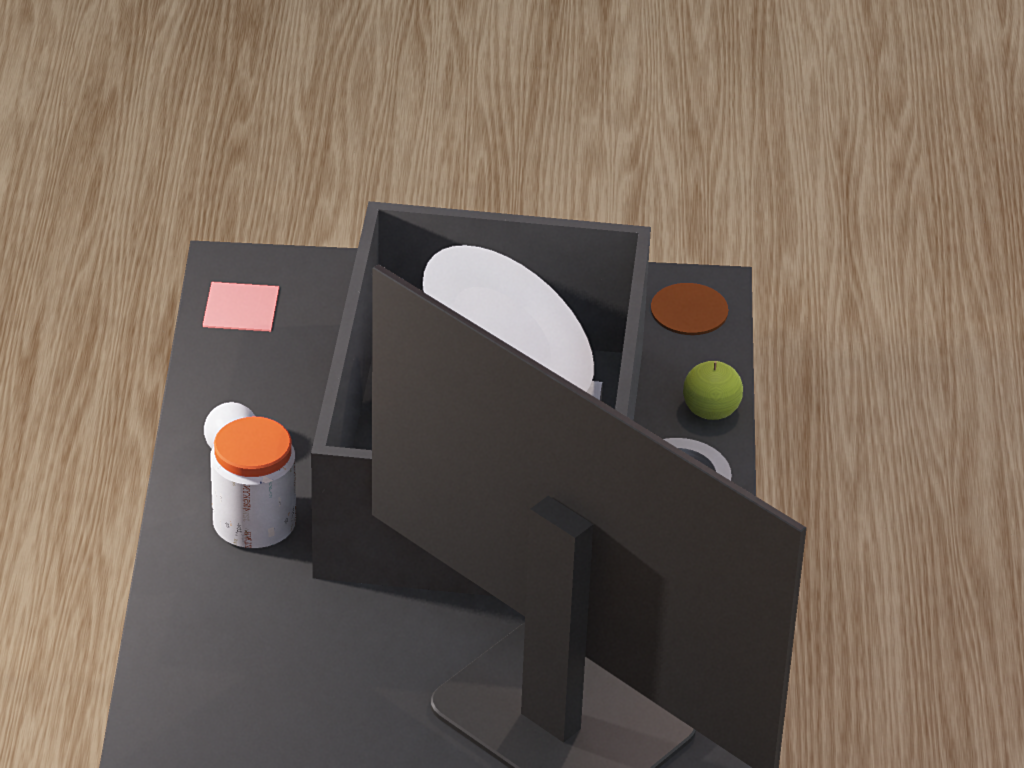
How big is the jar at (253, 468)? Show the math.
Actual size ≈ 13.2 cm
Opposite edges: (253, 417), (253, 547)
Apparent size = 547 - 417 = 130 px
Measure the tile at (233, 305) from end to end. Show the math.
Actual size ≈ 7.3 cm
Opposite edges: (207, 304), (274, 308)
Apparent size = sqrt((274 - 207)^2 + (308 - 304)^2) = 67 px
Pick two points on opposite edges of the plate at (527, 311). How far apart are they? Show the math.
Actual size ≈ 19.5 cm
Opposite edges: (435, 255), (591, 351)
Apparent size = sqrt((591 - 435)^2 + (351 - 255)^2) = 183 px
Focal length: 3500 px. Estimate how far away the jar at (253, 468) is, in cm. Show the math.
Distance = focal length * actual size / apparent size = 3500 * 13.2 / 130 = 355.4 cm
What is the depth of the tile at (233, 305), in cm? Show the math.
Distance = focal length * actual size / apparent size = 3500 * 7.3 / 67 = 381.3 cm
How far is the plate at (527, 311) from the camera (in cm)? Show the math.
Distance = focal length * actual size / apparent size = 3500 * 19.5 / 183 = 373.0 cm
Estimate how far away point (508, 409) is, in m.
3.189
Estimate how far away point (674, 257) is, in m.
5.194
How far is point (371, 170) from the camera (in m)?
5.331
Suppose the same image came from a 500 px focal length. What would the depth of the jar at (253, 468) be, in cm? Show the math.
Distance = focal length * actual size / apparent size = 500 * 13.2 / 130 = 50.8 cm
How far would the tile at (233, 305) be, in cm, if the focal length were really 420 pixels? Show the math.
Distance = focal length * actual size / apparent size = 420 * 7.3 / 67 = 45.8 cm
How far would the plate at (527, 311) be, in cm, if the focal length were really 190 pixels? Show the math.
Distance = focal length * actual size / apparent size = 190 * 19.5 / 183 = 20.2 cm
